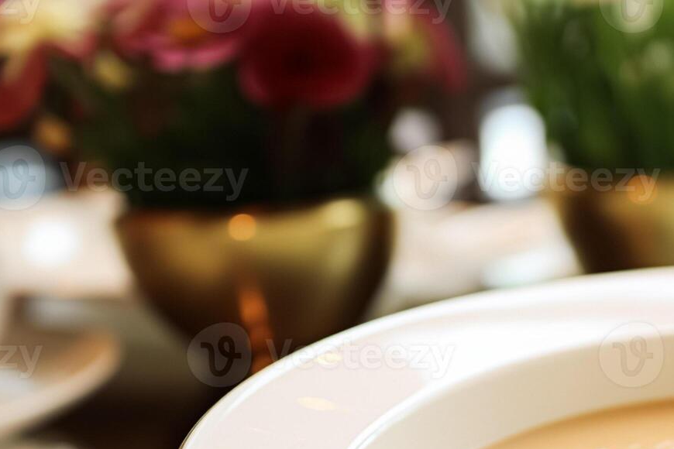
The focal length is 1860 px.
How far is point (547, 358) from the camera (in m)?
0.589
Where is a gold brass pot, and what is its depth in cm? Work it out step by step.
Pixel: (263, 269)
Edges: (130, 269), (388, 265)
Size in the image = √((388 - 130)² + (269 - 265)²) = 258 px
Real size ≈ 9.6 cm
Depth = focal length × real size / size in the image = 1860 × 9.6 / 258 = 69.2 cm
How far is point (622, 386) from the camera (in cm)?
60.8
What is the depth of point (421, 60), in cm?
71.8
